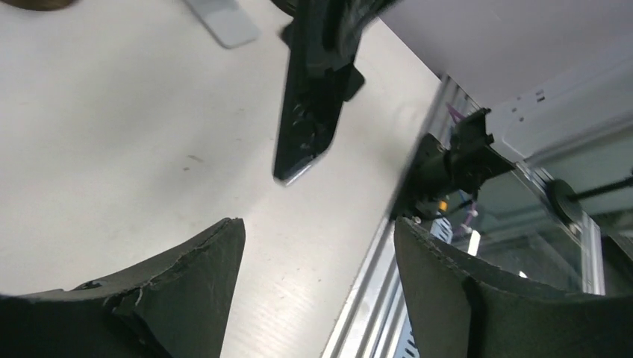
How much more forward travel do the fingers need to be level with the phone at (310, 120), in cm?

approx. 7.8 cm

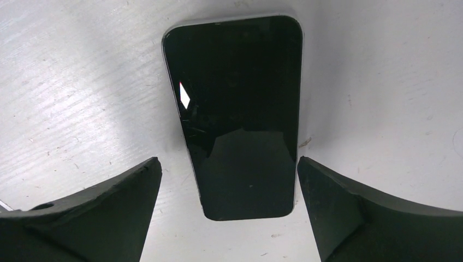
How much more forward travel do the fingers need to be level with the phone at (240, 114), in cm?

approx. 1.7 cm

